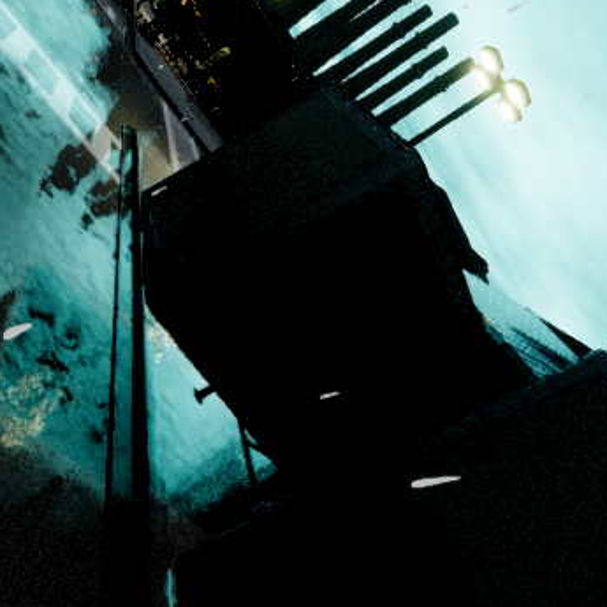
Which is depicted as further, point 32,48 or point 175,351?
point 32,48

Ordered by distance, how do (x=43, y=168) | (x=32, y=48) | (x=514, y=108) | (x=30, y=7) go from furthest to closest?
(x=514, y=108), (x=30, y=7), (x=32, y=48), (x=43, y=168)

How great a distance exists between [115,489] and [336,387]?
2.72 metres

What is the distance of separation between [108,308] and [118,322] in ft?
1.04

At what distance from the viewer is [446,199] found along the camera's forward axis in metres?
63.0

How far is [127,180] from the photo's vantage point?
1333cm

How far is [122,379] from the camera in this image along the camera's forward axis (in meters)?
7.74

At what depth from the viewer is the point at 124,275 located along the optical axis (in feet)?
32.3

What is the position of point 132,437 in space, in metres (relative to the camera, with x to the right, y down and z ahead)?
(-2.23, 1.70, 7.18)

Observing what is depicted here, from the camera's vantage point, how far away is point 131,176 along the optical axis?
13.8 meters

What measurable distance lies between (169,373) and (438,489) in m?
6.38

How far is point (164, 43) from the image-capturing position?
146ft

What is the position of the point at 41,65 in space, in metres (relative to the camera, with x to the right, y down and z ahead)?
(-6.21, -5.59, 12.31)

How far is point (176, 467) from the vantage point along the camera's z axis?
24.3 feet

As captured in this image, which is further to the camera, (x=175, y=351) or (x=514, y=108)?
(x=514, y=108)

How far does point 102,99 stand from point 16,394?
505 inches

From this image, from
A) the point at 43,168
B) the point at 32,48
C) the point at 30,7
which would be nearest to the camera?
the point at 43,168

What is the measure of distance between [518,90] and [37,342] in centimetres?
1447

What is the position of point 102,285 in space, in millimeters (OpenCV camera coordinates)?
(-3337, -298, 8953)

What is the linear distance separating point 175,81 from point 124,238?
27505mm

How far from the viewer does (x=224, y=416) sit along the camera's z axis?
1002 centimetres

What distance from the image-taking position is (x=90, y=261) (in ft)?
29.6

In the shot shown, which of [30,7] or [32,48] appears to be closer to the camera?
[32,48]
